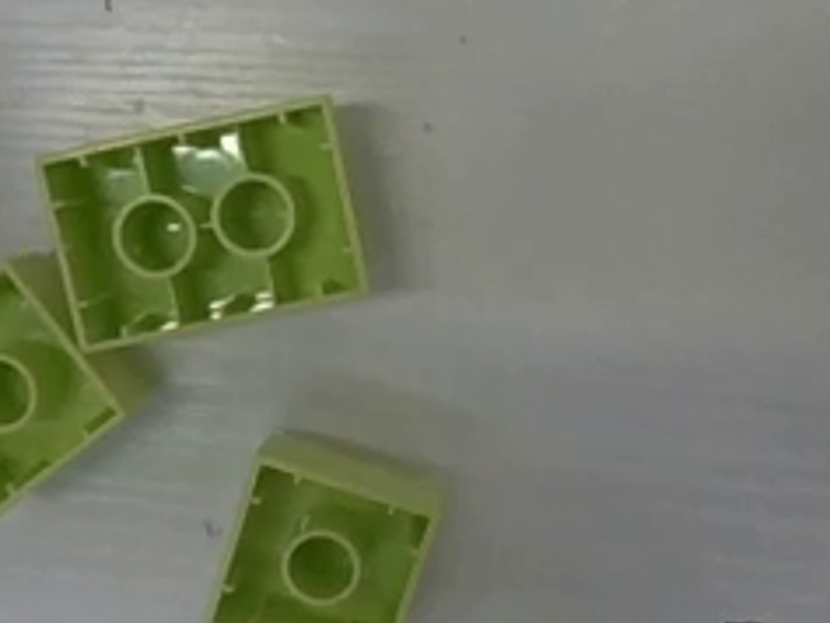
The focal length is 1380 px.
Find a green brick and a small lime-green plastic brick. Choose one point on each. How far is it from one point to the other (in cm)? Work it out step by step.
Green brick: at (218, 222), depth ~ 21.5 cm
Small lime-green plastic brick: at (337, 523), depth ~ 22.9 cm
Difference in the image plane ~ 5.1 cm
Depth difference = 22.9 - 21.5 = 1.4 cm
Total distance = sqrt(difference in the image plane**2 + depth difference**2) = sqrt(5.1**2 + 1.4**2) = 5.3 cm
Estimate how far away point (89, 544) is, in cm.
25.0
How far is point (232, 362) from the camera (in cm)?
24.1
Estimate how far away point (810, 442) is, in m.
0.239
